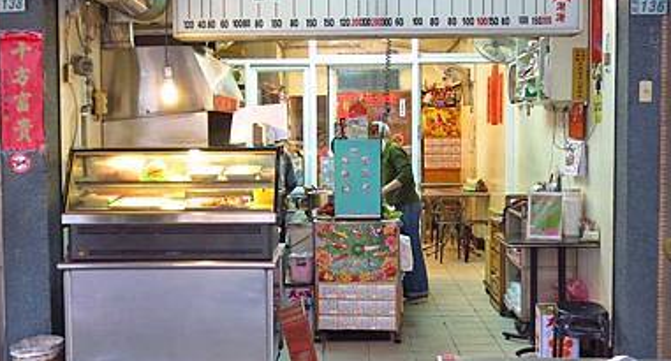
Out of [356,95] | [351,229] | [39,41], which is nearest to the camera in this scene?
[39,41]

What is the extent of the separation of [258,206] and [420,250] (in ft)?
8.90

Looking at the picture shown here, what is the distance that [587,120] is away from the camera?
5.12 metres

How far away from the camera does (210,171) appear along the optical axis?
452cm

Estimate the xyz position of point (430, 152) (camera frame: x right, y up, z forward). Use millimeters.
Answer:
(1350, 403, 9988)

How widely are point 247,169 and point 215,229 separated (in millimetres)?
489

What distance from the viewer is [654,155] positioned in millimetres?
4133

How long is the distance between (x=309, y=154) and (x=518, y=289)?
13.0 ft

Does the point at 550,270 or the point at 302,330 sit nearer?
the point at 302,330

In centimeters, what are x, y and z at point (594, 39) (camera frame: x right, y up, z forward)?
(181, 98, 490)

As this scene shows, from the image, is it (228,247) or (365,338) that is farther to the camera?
(365,338)

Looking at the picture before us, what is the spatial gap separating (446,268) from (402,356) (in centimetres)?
325

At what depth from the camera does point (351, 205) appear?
5262 millimetres

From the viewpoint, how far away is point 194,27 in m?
4.23

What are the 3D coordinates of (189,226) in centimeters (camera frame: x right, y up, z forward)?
(-88, -28, 424)

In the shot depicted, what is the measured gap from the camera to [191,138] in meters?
5.43

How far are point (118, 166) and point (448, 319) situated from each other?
3042 mm

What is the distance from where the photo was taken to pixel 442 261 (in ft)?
28.3

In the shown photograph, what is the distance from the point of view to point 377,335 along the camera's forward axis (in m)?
5.44

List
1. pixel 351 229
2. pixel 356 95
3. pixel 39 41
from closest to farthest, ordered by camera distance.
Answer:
pixel 39 41
pixel 351 229
pixel 356 95

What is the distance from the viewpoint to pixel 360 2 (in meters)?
4.18

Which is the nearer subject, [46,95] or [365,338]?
[46,95]

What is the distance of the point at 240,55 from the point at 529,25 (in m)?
5.15
